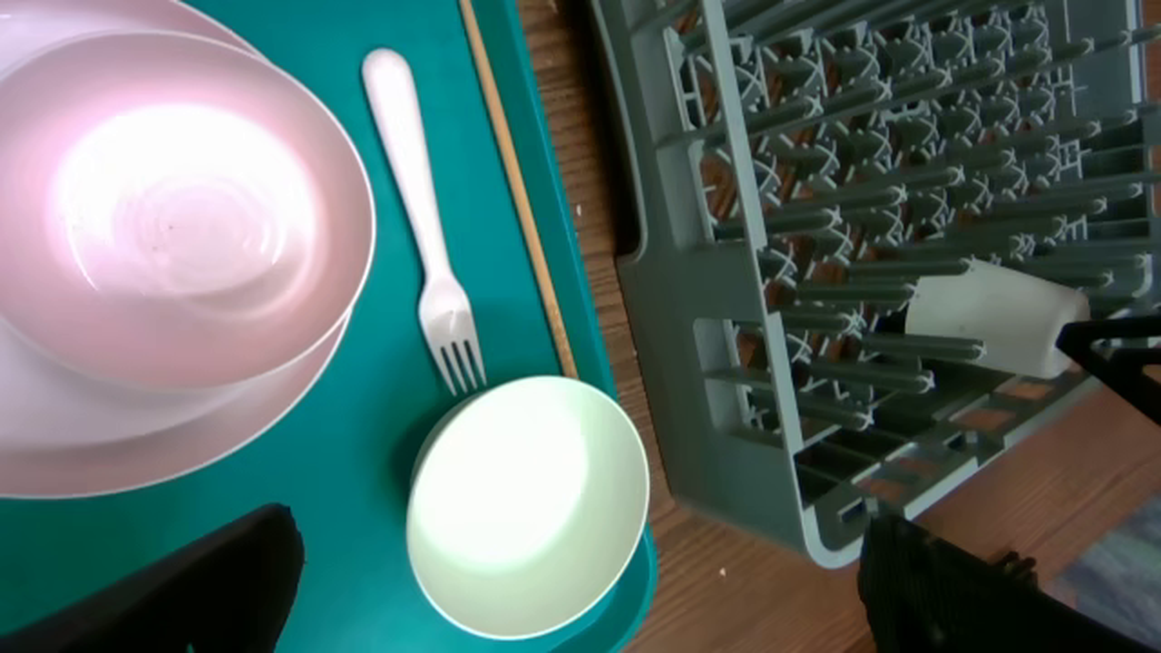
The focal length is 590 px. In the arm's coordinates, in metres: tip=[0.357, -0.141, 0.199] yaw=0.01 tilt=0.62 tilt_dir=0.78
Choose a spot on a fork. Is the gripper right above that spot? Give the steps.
Fork: at (445, 309)
Where the gripper would land: (380, 382)
Offset right in the image ≈ 0.028 m
Offset up in the image ≈ 0.035 m
Image right, in the arm's axes = (cos(yaw), sin(yaw)) = (cos(0.01), sin(0.01)) = (1.000, 0.010)
Image up, in the arm's axes = (-sin(yaw), cos(yaw)) = (-0.010, 1.000)
Move = offset right * image right + offset up * image up = 0.028 * (1.000, 0.010) + 0.035 * (-0.010, 1.000) = (0.028, 0.035) m
New position = tip + move = (0.357, -0.141) + (0.028, 0.035) = (0.385, -0.106) m
Distance to move = sqrt(0.028^2 + 0.035^2) = 0.045 m
Lined up (within 0.02 m)? 0.045 >= 0.02, so no
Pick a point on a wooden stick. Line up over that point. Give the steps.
Wooden stick: at (510, 169)
Where the gripper would land: (380, 382)
Offset right in the image ≈ 0.062 m
Offset up in the image ≈ 0.105 m
Image right, in the arm's axes = (cos(yaw), sin(yaw)) = (cos(0.01), sin(0.01)) = (1.000, 0.010)
Image up, in the arm's axes = (-sin(yaw), cos(yaw)) = (-0.010, 1.000)
Move = offset right * image right + offset up * image up = 0.062 * (1.000, 0.010) + 0.105 * (-0.010, 1.000) = (0.061, 0.106) m
New position = tip + move = (0.357, -0.141) + (0.061, 0.106) = (0.418, -0.035) m
Distance to move = sqrt(0.061^2 + 0.106^2) = 0.122 m
Lined up to begin with (within 0.02 m)? 0.122 >= 0.02, so no
